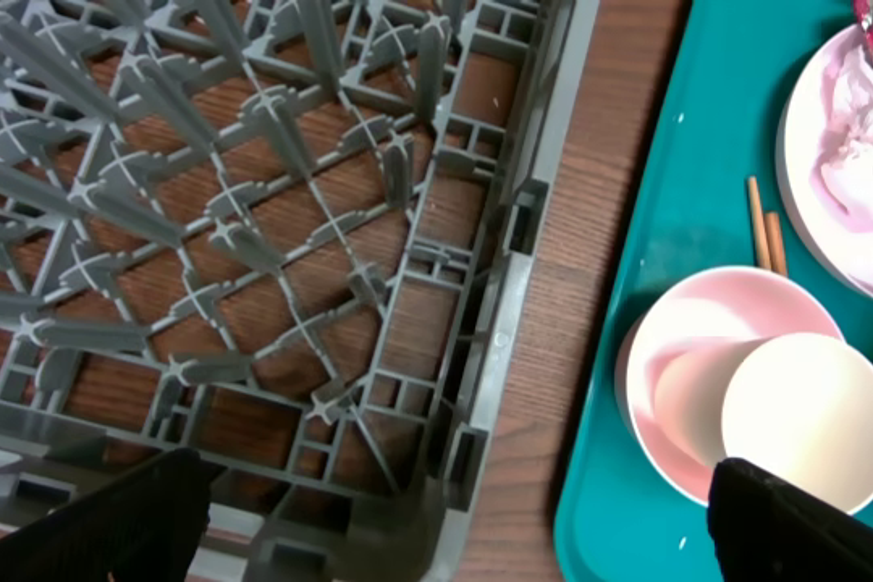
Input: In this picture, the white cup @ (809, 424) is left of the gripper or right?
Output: right
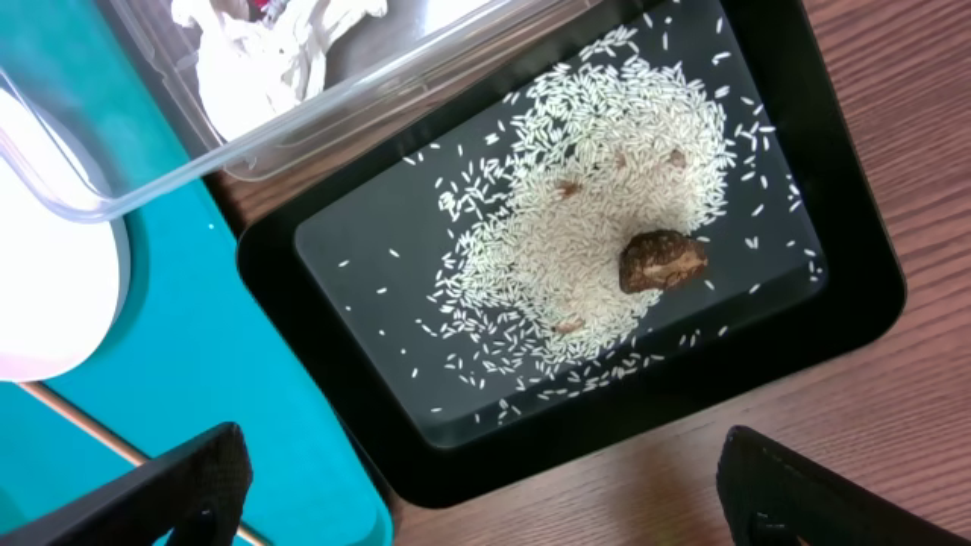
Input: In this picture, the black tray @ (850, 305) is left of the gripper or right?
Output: right
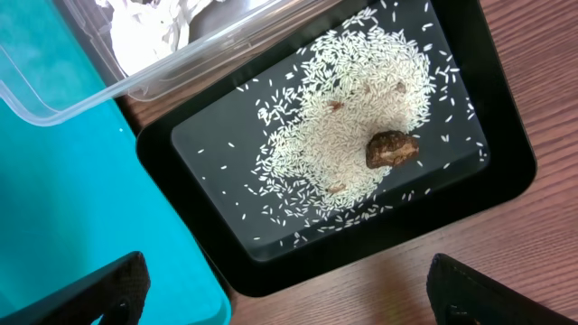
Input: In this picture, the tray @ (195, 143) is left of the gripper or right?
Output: left
